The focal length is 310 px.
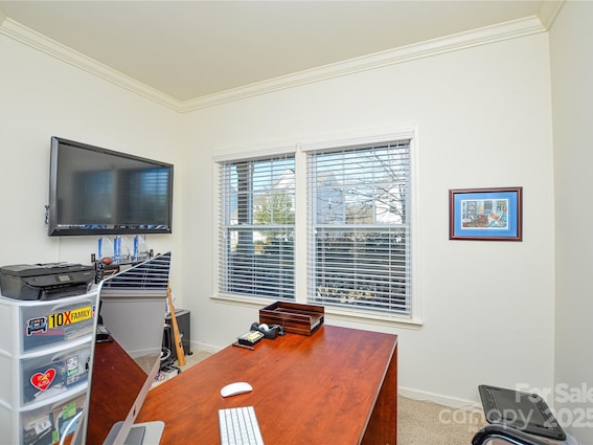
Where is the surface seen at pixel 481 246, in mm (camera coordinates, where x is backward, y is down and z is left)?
(-2415, 185, -1419)

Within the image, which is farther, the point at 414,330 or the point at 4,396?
the point at 414,330

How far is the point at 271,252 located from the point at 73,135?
6.88ft

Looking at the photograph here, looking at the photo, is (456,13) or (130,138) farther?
(130,138)

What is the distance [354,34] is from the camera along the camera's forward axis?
2.48m

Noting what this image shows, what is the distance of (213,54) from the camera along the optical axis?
2.75 meters

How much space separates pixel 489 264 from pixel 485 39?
5.65ft

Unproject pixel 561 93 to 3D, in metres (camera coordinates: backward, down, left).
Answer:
(-2.10, -0.85, -1.75)

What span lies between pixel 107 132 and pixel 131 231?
3.22ft

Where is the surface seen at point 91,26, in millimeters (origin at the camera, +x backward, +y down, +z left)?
(-2338, -1504, 1578)

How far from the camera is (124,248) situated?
3.05m

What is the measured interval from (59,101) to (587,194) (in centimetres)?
380

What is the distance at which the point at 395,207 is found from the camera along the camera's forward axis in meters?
2.74

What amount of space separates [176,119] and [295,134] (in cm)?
161

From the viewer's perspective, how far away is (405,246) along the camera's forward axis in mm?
2698

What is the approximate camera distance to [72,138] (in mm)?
2656

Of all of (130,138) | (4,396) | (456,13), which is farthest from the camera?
(130,138)

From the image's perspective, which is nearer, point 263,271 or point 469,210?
point 469,210

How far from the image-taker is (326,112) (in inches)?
117

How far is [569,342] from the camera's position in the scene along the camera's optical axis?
1991mm

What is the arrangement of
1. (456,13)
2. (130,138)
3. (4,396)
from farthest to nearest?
(130,138) → (456,13) → (4,396)

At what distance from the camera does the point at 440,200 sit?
2539mm

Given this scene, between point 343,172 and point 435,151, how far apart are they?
2.60ft
